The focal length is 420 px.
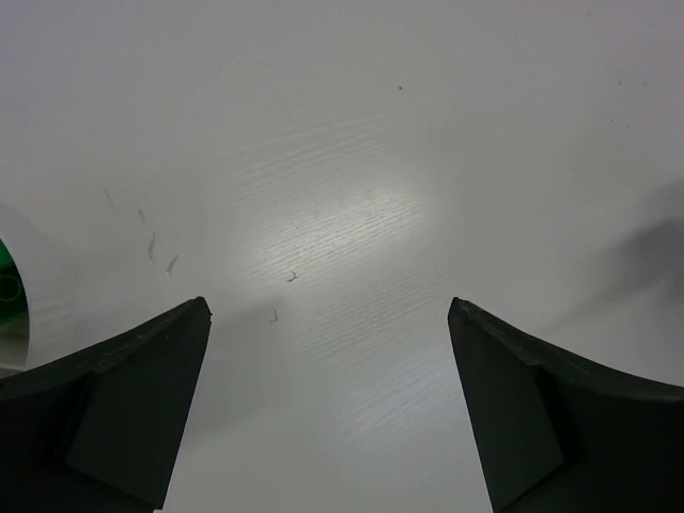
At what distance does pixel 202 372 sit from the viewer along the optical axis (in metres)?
0.281

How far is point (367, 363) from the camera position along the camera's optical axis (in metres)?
0.322

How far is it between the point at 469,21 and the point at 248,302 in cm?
30.9

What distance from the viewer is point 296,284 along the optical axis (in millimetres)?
306

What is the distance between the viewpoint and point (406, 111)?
343 millimetres

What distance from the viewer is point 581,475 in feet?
0.223

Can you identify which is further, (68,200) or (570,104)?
(570,104)

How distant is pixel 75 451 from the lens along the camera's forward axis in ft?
0.252

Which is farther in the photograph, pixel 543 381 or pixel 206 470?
pixel 206 470

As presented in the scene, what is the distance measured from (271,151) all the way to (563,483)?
27.5 centimetres

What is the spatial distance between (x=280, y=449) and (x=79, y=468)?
23.9 centimetres

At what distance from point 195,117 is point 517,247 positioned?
28.7cm

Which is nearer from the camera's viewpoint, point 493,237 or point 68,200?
point 68,200

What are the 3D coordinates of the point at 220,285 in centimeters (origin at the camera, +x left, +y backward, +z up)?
(8.6, -28.8, -2.0)

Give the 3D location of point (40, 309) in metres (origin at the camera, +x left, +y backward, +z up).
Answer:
(0.186, -0.252, -0.032)

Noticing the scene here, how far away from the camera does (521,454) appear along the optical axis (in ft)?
0.297

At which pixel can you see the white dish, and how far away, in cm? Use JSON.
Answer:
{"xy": [34, 280], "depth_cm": 25.2}

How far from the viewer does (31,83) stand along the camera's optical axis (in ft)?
0.839
